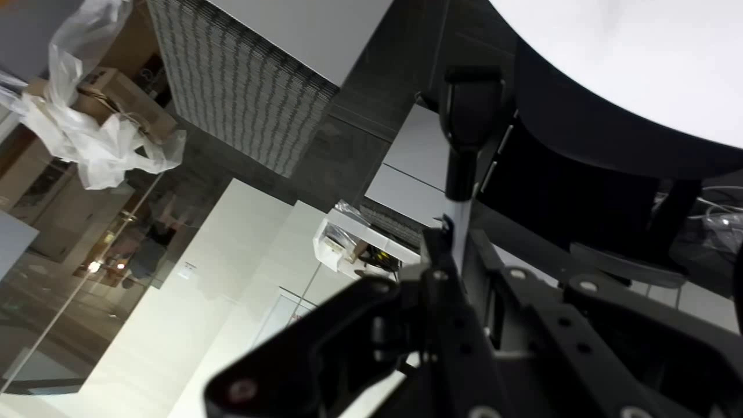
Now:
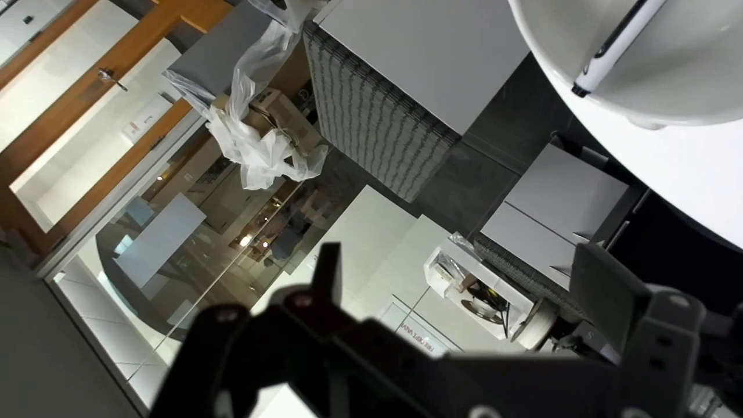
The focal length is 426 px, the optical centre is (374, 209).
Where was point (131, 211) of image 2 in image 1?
out of view
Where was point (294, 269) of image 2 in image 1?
[162, 283]
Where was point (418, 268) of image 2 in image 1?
[303, 252]
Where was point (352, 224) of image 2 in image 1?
[224, 223]
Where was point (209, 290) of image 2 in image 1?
[51, 328]
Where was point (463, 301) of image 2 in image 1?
[356, 270]
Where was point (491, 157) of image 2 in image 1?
[360, 129]
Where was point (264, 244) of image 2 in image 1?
[120, 265]
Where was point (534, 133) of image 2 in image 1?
[399, 98]
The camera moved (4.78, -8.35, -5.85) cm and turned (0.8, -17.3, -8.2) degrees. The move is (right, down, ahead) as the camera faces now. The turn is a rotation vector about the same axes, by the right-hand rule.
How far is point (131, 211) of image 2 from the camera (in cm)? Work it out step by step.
In image 1: out of view, so can't triangulate
Estimated depth ≈ 298.4 cm
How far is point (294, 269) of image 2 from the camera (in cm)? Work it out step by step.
In image 1: (162, 283)
Lens distortion: small
Corrected for the turn = (162, 283) rotated by (-0.8, 17.3, 8.2) degrees = (297, 262)
Shift in y = 262 − 269 = -7 px, too small to triangulate
Estimated depth ≈ 496.1 cm
